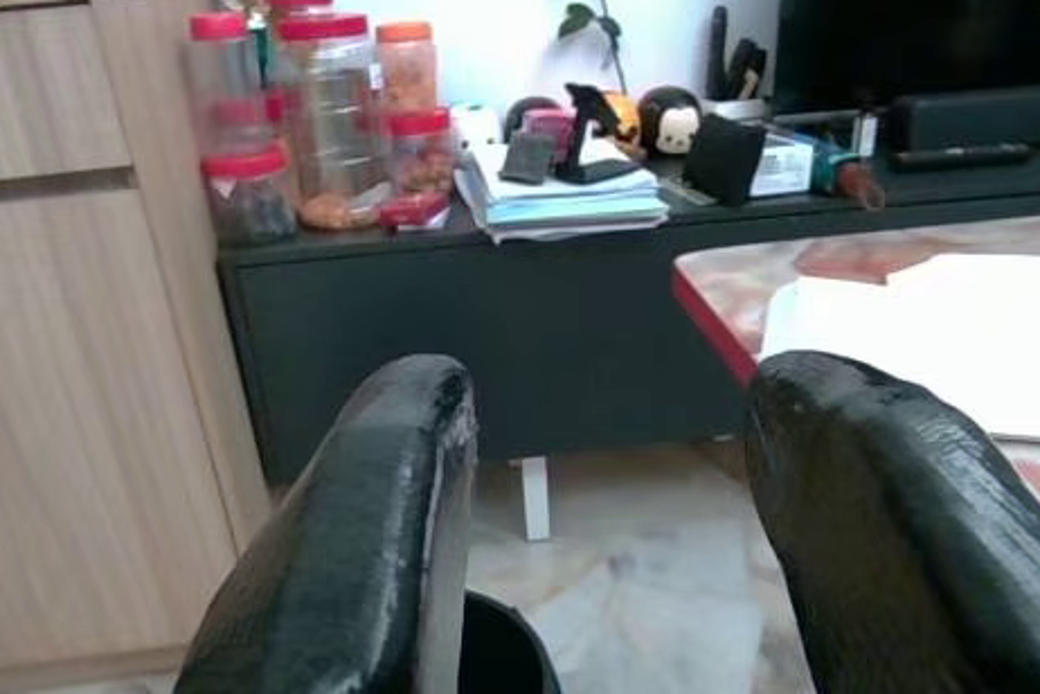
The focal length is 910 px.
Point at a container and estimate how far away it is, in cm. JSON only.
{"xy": [404, 46], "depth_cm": 118.4}
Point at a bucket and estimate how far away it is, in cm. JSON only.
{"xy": [509, 656], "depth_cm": 90.0}
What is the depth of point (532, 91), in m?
1.408
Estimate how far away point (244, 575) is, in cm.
6.3
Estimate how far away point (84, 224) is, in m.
0.913
